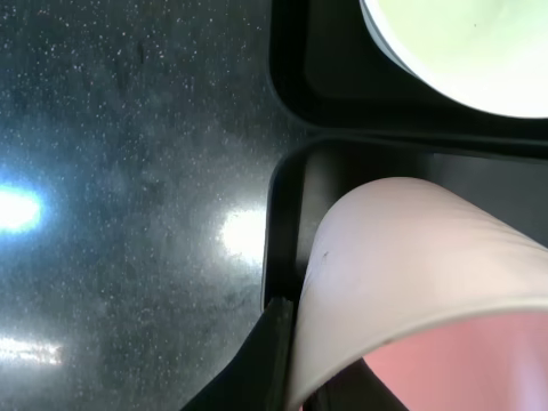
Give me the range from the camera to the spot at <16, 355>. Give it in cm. 21.6 centimetres
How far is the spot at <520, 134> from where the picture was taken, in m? 0.149 metres
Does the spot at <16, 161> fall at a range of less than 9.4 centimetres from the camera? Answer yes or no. No
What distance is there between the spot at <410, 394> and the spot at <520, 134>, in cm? 11.2 centimetres
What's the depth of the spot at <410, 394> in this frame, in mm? 114 millimetres
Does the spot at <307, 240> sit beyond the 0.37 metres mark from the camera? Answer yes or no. No
